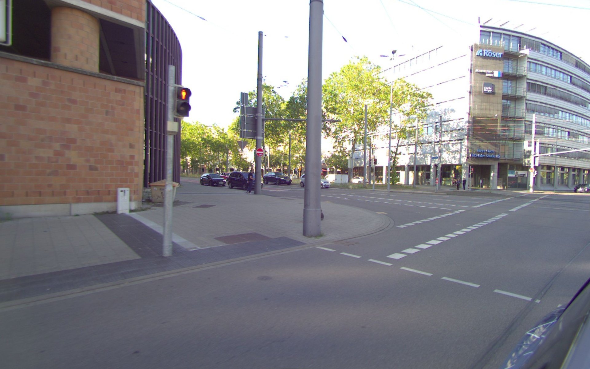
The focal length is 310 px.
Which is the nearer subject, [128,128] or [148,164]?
[128,128]

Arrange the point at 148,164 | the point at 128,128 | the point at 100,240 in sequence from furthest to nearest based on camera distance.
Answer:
the point at 148,164, the point at 128,128, the point at 100,240

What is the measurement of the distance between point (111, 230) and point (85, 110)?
15.0 feet

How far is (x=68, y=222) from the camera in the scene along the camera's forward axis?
27.6 feet

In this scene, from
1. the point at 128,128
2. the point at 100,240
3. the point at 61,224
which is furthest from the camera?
the point at 128,128

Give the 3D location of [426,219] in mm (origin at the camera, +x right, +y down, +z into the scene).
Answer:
(5003, 1379, 11259)

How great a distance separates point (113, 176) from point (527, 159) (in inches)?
2261

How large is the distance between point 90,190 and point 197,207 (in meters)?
3.70

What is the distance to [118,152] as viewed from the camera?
1055 centimetres

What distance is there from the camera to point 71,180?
967 centimetres

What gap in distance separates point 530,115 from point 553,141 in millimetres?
8508

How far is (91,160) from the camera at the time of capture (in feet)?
32.8

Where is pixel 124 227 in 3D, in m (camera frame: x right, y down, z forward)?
(-4.37, 1.17, 8.02)

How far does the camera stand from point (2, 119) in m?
8.55

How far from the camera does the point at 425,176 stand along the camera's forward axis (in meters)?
58.3

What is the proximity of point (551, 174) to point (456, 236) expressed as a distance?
62.5 meters

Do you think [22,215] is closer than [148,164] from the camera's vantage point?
Yes

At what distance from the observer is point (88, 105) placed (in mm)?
9938

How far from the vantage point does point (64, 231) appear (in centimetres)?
732

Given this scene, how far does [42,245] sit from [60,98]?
17.8 feet

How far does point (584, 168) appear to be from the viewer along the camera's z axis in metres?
60.3

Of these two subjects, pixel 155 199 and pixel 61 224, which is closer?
pixel 61 224

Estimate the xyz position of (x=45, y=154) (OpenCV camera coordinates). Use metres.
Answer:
(-7.42, -0.77, 9.22)
